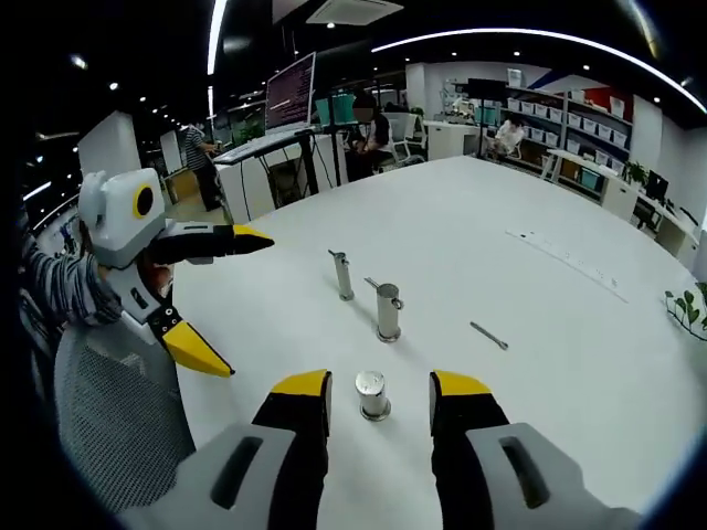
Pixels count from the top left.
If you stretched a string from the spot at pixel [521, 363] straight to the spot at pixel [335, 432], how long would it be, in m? About 0.196 metres
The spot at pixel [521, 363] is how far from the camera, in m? About 0.192 metres
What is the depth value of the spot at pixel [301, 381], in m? About 0.091 metres
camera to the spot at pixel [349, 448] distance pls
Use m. About 0.151 metres
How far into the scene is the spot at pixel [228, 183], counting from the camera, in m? About 1.580 metres
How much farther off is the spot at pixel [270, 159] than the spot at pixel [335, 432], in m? About 1.533 metres
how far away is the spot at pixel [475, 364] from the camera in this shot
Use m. About 0.202 metres
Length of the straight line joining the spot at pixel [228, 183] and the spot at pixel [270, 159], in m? About 0.412 metres
